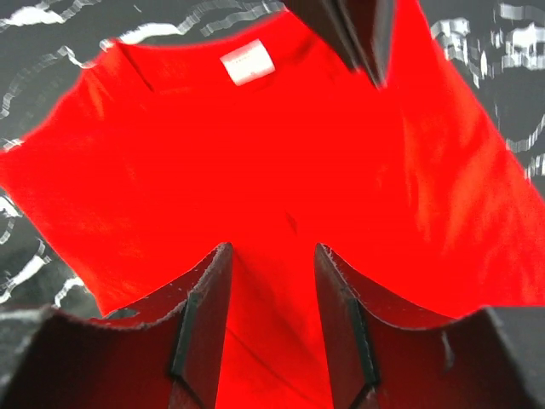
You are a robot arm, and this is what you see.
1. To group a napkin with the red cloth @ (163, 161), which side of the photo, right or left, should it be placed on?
left
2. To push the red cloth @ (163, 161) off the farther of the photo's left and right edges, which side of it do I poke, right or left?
left
